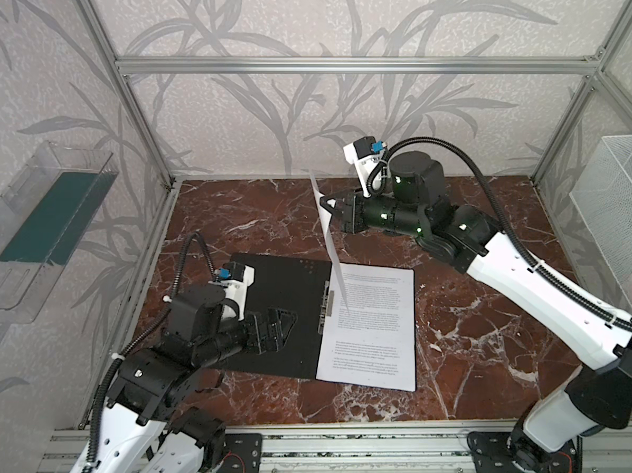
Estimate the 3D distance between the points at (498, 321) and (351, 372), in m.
0.379
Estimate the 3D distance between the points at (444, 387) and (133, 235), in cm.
89.8
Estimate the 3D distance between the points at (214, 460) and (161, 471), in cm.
10.8
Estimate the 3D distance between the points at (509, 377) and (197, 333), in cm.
68.9
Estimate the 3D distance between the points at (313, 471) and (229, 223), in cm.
65.8
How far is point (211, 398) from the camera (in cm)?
82.5
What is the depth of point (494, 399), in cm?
82.8
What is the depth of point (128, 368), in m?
0.481
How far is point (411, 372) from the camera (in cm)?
85.3
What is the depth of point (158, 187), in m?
1.234
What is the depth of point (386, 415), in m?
0.805
